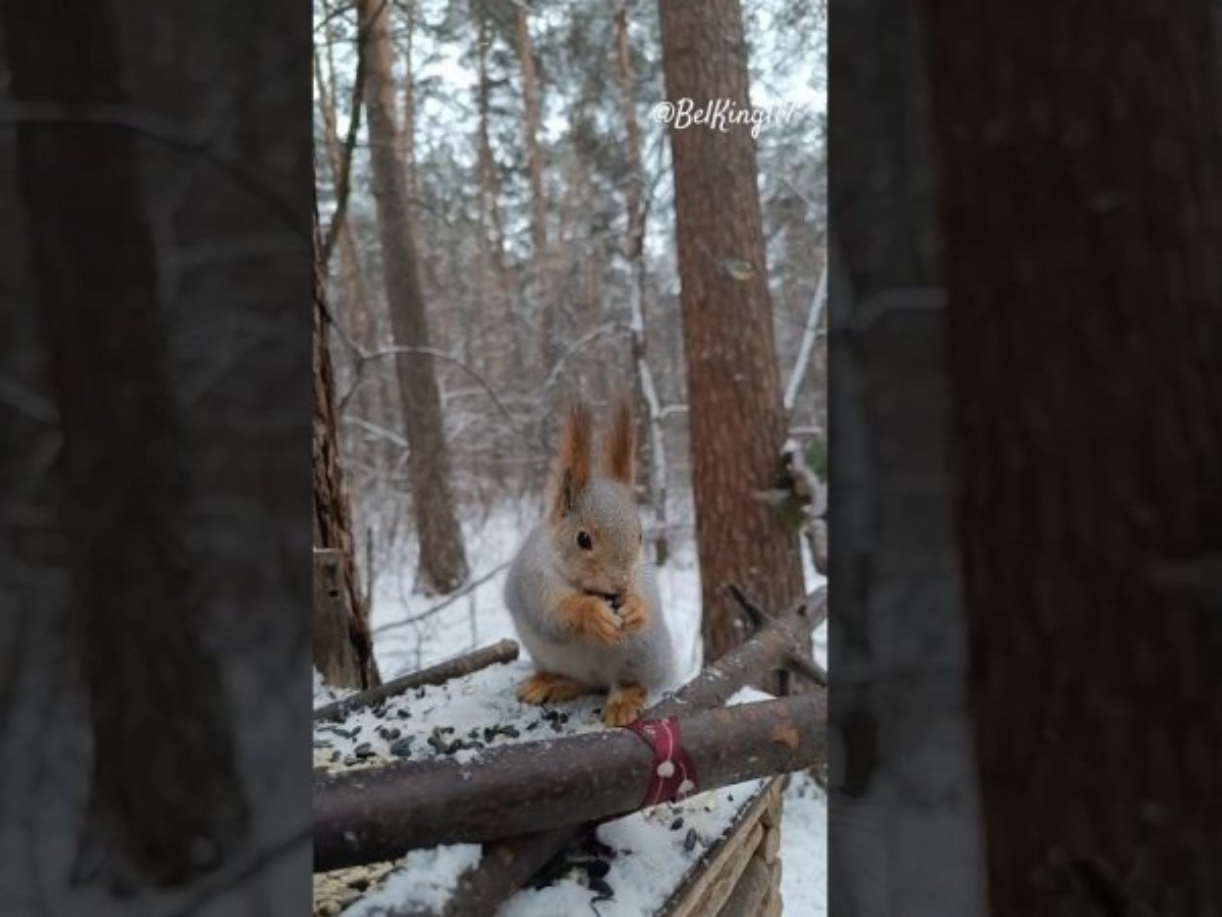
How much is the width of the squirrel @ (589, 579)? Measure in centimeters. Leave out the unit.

10.6

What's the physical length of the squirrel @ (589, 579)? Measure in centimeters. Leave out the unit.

22.4

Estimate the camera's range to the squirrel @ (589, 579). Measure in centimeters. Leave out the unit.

77.9

